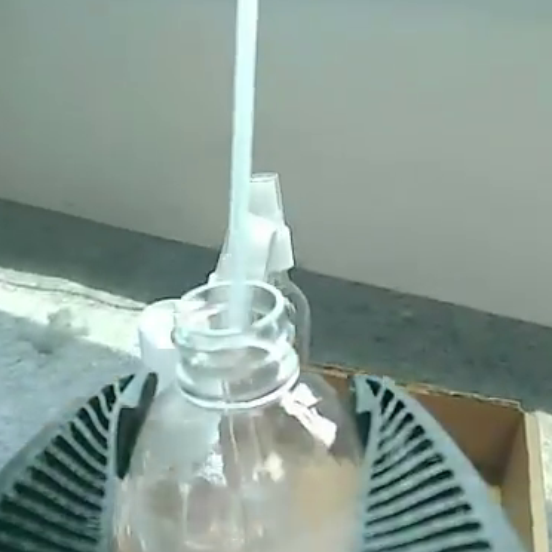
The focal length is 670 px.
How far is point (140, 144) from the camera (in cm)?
54.6
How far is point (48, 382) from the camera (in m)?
0.38
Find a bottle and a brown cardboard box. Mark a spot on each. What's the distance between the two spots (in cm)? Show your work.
Bottle: at (244, 472), depth ≈ 10.8 cm
Brown cardboard box: at (497, 435), depth ≈ 31.7 cm
Gap across the image ≈ 12.3 cm
Depth gap = 31.7 - 10.8 = 20.9 cm
Total distance = √(gap across the image² + depth gap²) = √(12.3² + 20.9²) = 24.3 cm
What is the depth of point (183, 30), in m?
0.49
